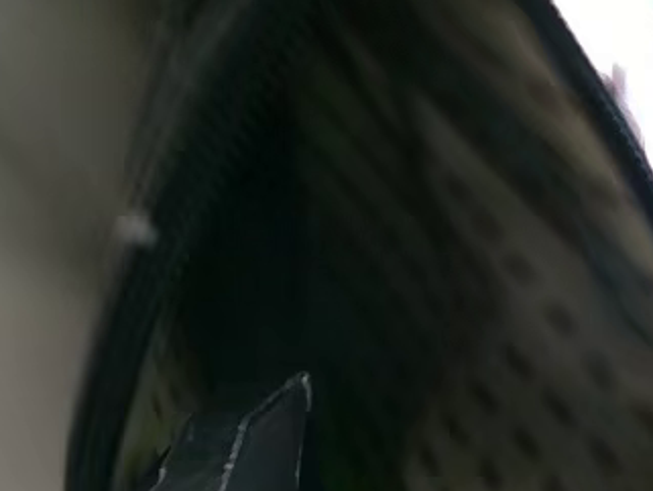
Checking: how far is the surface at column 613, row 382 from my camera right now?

Approximately 4.2 in

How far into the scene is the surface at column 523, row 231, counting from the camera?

Approximately 4.3 in

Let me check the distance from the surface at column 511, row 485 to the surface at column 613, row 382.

Approximately 0.9 in

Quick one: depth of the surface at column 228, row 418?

Approximately 3.2 in

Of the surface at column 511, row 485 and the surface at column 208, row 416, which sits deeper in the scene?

The surface at column 511, row 485

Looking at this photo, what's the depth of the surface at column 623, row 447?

Approximately 4.0 in

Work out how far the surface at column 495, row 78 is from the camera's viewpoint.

Approximately 4.0 in

